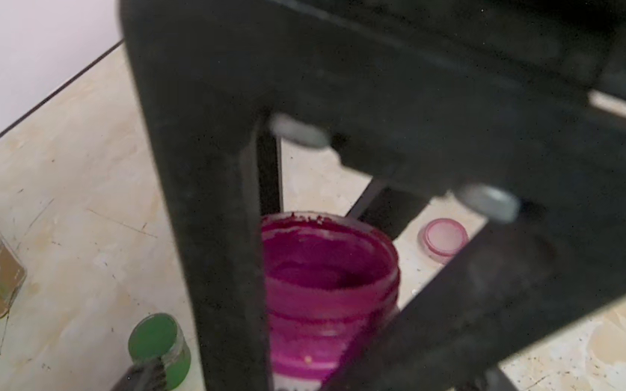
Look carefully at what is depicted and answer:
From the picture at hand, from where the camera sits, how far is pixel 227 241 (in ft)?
0.20

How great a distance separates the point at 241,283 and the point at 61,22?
69.8cm

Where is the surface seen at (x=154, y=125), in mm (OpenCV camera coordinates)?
(-17, -7, 53)

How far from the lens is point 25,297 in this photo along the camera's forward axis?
41.7 centimetres

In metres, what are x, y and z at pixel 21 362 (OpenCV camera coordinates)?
(-0.209, 0.108, 0.380)

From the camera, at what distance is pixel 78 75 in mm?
678

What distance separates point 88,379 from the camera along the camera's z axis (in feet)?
1.20

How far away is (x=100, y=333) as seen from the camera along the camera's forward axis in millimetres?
388

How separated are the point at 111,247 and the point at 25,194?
0.445 ft

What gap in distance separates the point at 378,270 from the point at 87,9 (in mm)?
706

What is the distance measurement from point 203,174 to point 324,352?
0.04m

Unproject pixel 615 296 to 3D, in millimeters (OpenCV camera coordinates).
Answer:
(34, 10, 60)

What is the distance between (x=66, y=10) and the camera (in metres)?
0.64

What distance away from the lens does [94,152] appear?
1.745ft

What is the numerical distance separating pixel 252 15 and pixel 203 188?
0.070ft

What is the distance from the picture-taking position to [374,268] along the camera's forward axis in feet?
0.33

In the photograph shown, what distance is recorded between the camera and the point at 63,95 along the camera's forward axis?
616mm
